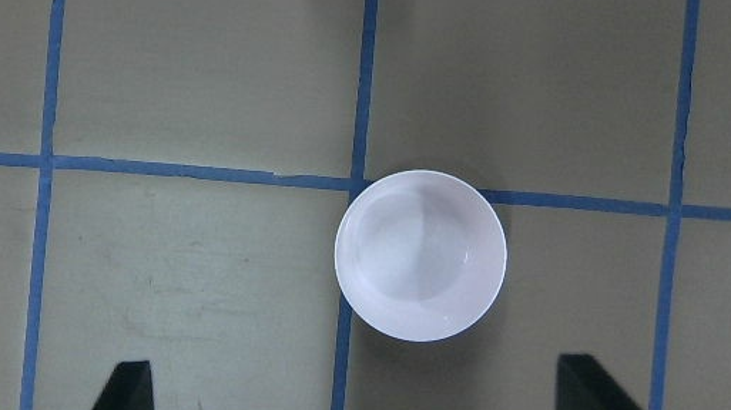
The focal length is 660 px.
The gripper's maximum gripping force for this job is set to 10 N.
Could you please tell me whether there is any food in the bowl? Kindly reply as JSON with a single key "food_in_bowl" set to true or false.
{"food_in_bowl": false}
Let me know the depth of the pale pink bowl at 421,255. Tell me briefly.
Close to 497 millimeters.
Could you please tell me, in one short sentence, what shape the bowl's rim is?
The bowl's rim is round.
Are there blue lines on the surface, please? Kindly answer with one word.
Yes
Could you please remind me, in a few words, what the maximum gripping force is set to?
It is set to 10 N.
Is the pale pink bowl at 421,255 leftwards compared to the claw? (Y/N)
N
